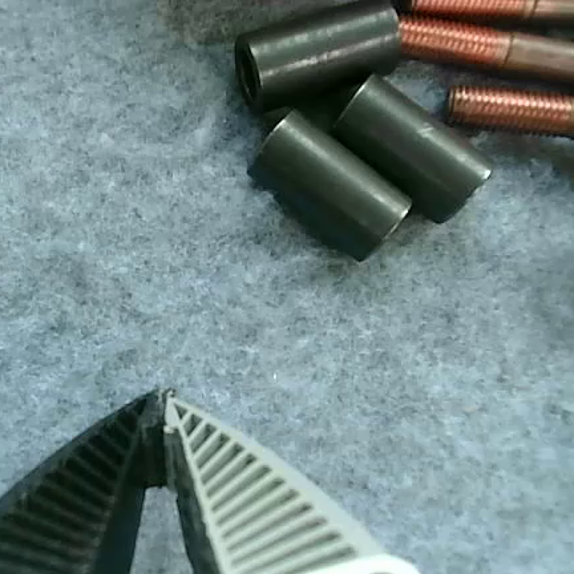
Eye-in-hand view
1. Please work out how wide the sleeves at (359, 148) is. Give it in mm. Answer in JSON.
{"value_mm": 16}
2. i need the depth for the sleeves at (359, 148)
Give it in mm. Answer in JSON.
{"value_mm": 134}
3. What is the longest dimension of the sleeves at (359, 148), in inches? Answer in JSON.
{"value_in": 1.3}
